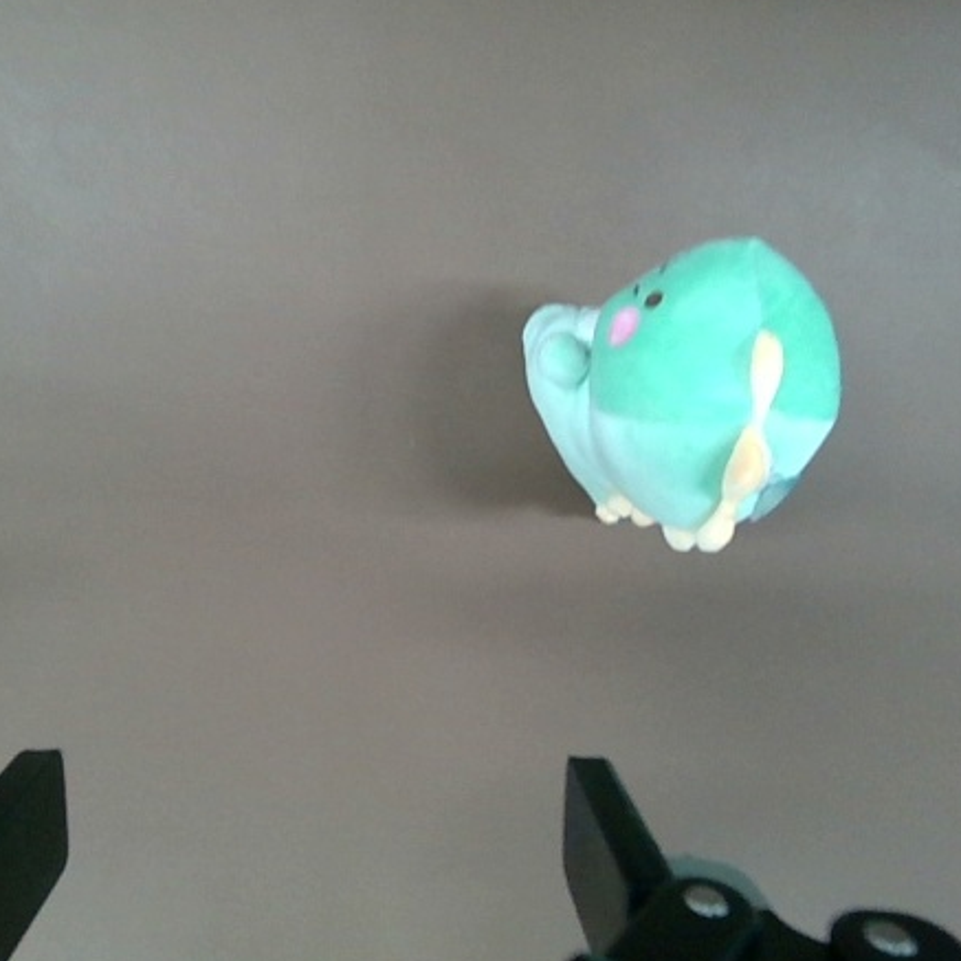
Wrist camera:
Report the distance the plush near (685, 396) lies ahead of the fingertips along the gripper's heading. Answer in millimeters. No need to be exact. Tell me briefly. Looks like 188 mm.
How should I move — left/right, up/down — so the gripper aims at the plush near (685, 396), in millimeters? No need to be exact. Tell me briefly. That's 136 mm to the right and 67 mm up.
